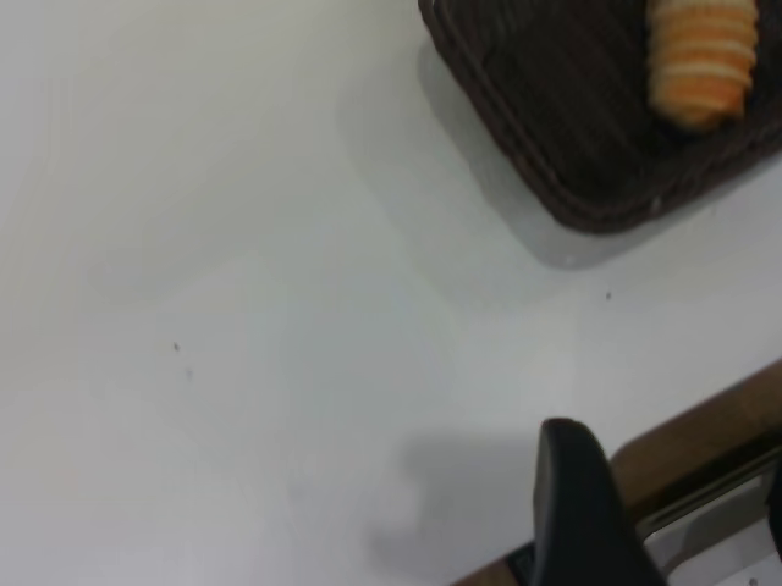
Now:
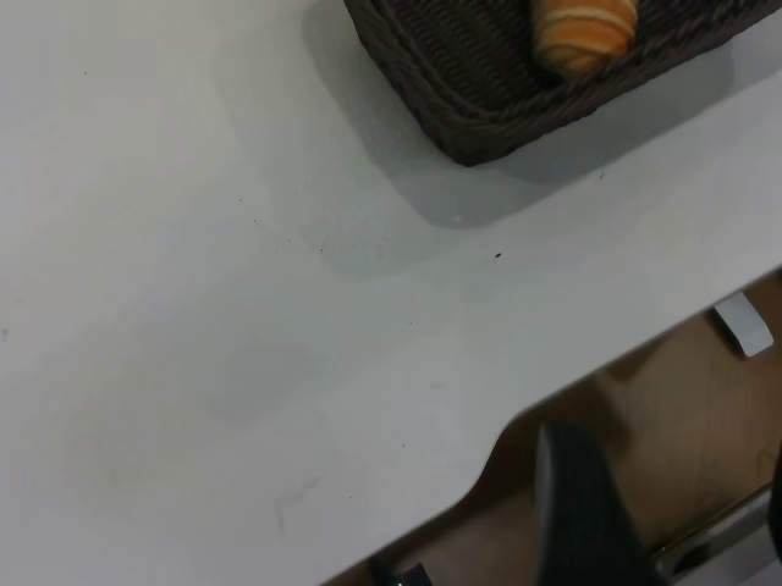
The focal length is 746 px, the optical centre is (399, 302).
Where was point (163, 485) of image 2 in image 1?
[329, 503]
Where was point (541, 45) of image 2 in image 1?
[657, 98]
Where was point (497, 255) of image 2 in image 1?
[608, 296]
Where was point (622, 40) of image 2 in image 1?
[738, 92]
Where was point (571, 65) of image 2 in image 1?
[687, 119]
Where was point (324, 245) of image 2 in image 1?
[448, 290]
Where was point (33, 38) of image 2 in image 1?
[176, 93]
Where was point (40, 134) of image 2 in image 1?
[196, 191]
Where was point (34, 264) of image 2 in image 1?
[207, 314]
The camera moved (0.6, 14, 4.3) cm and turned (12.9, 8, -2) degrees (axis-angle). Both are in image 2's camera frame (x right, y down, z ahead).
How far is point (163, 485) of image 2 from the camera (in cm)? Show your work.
In image 1: (329, 503)
Lens distortion: small
With the camera's turn undone = (329, 503) rotated by (-12.9, -8, 2) degrees = (198, 702)
Parallax in y = 702 - 485 = 217 px
Pixels from centre = 702 - 302 = 400 px
Depth = (focal length · move down - pixels from centre · move ahead) / parallax = (746 · 14 - 400 · 4.3) / 217 = (10444 - 1720) / 217 = 8724 / 217 = 40.2 cm
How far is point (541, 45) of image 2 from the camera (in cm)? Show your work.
In image 1: (657, 98)
Lens distortion: small
With the camera's turn undone = (657, 98) rotated by (-12.9, -8, 2) degrees = (542, 282)
Parallax in y = 282 - 45 = 237 px
Pixels from centre = 282 - 302 = -20 px
Depth = (focal length · move down - pixels from centre · move ahead) / parallax = (746 · 14 - (-20) · 4.3) / 237 = (10444 - (-86)) / 237 = 10530 / 237 = 44.4 cm
